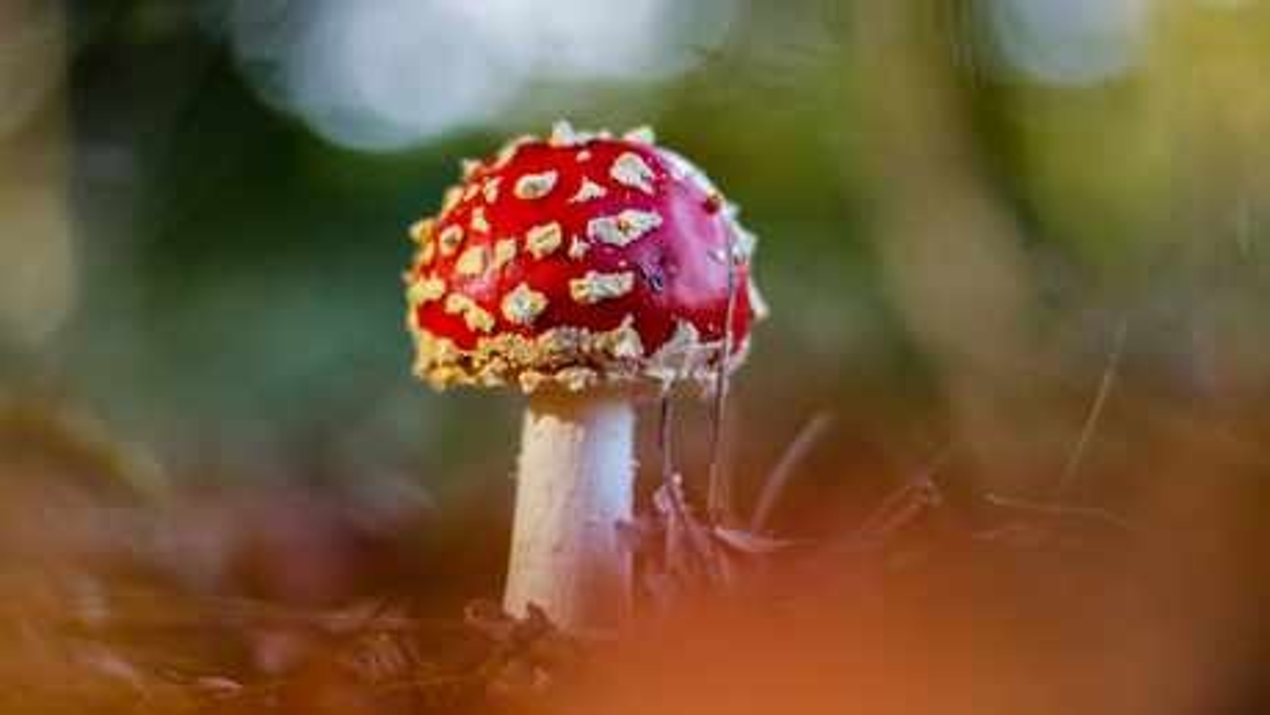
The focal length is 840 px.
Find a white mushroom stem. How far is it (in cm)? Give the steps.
Pixel: (572, 509)
Endpoints: (567, 628), (583, 390)
Span in the image = √((583 − 567)² + (628 − 390)²) = 239 px
Real span ≈ 5.2 cm
Depth = focal length × real span ÷ span in the image = 840 × 5.2 ÷ 239 = 18.3 cm
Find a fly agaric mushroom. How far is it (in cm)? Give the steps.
Pixel: (578, 332)
Endpoints: (567, 625), (589, 133)
Span in the image = √((589 − 567)² + (625 − 133)²) = 492 px
Real span ≈ 9.8 cm
Depth = focal length × real span ÷ span in the image = 840 × 9.8 ÷ 492 = 16.7 cm
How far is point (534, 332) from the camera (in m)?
0.161
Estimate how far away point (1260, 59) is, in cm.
19.1
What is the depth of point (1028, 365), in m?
0.186
